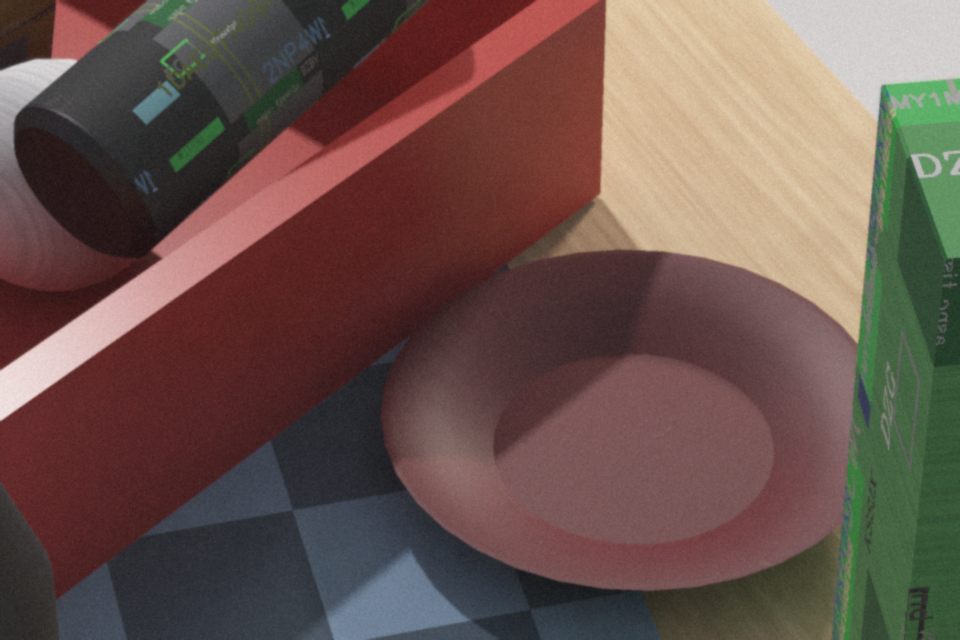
- the plate at x=626, y=419 range from camera (inches): 43.6
- the plate at x=626, y=419 / the point at x=814, y=510 distance (inches): 2.8
- the point at x=340, y=231 depth (from camera) (inches): 42.8
- distance camera to the point at x=305, y=268 (inches): 42.5
- distance camera to the point at x=149, y=48 (inches): 42.1
- the point at x=757, y=407 depth (from camera) (inches): 43.7
- the point at x=814, y=510 range from camera (inches): 41.9
